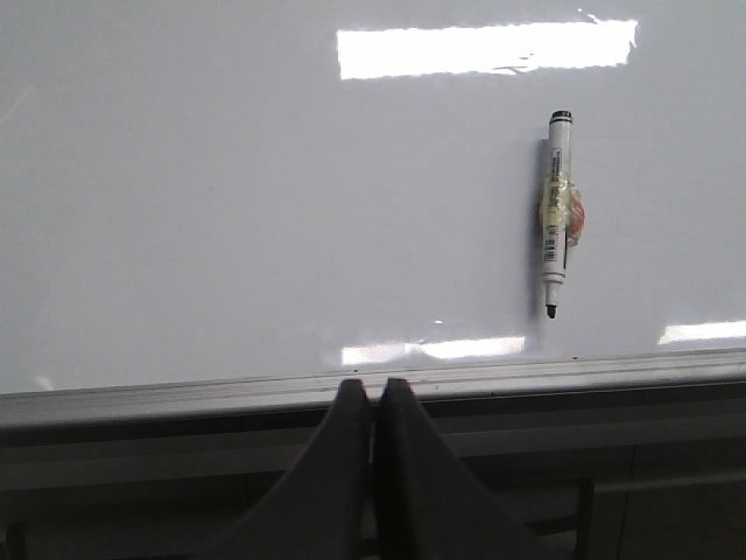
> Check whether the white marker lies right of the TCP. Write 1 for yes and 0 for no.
1
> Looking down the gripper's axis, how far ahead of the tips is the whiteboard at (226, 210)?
24.9 centimetres more.
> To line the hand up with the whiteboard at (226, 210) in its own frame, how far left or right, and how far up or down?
Go 8.8 centimetres left and 2.7 centimetres down.
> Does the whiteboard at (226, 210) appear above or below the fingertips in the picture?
In the picture, the whiteboard at (226, 210) is above the fingertips.
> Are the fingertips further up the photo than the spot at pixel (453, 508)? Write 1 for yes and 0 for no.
1.
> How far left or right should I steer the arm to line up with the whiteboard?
Roughly 8.8 centimetres left.
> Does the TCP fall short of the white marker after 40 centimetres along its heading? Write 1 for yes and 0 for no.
0
